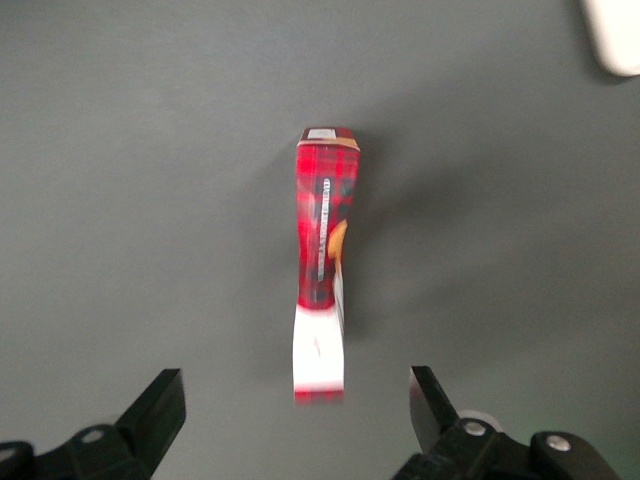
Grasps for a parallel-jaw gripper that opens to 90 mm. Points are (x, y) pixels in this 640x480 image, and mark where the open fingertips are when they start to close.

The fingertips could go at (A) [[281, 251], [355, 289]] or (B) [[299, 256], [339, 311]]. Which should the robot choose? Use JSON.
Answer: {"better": "A", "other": "too_narrow"}

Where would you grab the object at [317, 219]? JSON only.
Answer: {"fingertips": [[285, 268], [350, 269]]}

